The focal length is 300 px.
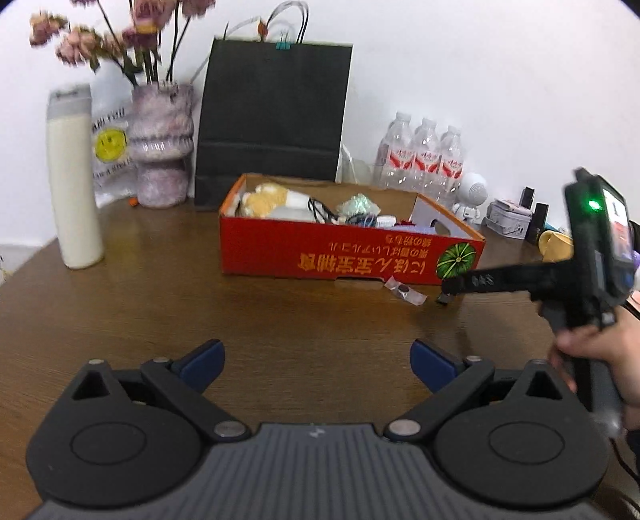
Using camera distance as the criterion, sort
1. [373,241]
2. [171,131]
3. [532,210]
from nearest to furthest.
1. [373,241]
2. [171,131]
3. [532,210]

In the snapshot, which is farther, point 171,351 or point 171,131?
point 171,131

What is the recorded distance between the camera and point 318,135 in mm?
482

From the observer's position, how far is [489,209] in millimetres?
693

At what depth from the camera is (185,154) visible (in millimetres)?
488

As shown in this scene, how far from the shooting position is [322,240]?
31.9 centimetres

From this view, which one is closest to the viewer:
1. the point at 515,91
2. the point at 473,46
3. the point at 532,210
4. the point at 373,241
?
the point at 373,241

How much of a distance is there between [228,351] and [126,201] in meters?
0.498

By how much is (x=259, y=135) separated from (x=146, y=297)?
1.114 ft

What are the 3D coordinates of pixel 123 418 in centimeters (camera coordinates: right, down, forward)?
(-4.6, 3.6, 5.3)

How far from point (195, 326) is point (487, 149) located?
0.741m

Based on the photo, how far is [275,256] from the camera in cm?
32.3

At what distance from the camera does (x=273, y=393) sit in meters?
0.199

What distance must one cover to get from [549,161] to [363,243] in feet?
2.466

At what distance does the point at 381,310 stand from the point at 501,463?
26.8 cm

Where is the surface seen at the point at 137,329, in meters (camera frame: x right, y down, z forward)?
(-0.165, 0.055, 0.231)

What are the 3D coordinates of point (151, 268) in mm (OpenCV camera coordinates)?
(-204, 0, 323)

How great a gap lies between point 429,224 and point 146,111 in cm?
54.5

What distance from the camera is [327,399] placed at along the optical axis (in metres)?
0.200

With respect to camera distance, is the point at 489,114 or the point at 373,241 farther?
the point at 489,114

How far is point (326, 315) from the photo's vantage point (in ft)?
0.949

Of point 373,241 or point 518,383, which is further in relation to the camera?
point 373,241

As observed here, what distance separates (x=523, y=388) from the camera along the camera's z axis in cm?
6.8
